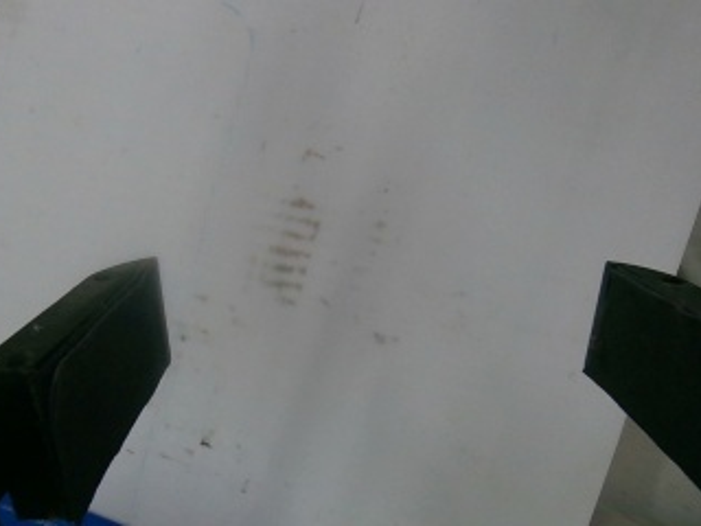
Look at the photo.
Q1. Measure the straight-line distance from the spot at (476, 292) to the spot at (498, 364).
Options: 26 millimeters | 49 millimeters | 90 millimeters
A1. 49 millimeters

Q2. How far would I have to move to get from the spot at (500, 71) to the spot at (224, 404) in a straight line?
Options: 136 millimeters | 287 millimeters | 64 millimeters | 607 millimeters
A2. 287 millimeters

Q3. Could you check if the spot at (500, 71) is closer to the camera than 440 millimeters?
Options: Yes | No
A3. Yes

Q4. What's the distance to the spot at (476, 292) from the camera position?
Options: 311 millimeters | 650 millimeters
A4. 311 millimeters

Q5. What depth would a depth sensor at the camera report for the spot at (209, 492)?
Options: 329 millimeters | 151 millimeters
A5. 329 millimeters

